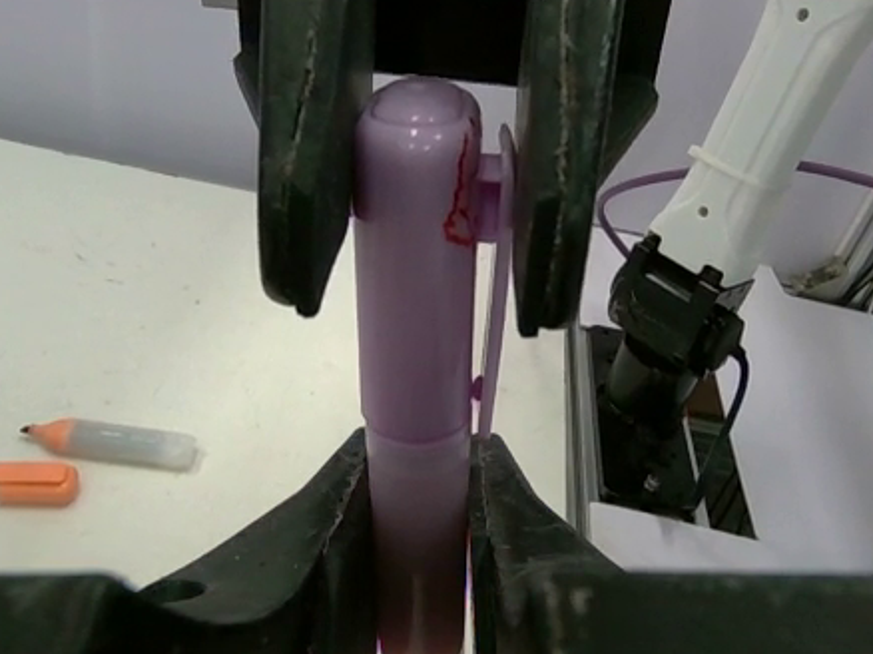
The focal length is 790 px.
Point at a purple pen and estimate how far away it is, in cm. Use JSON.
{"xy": [421, 124], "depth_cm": 8.4}
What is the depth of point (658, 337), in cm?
52.1
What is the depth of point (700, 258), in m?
0.491
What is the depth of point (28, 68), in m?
0.773
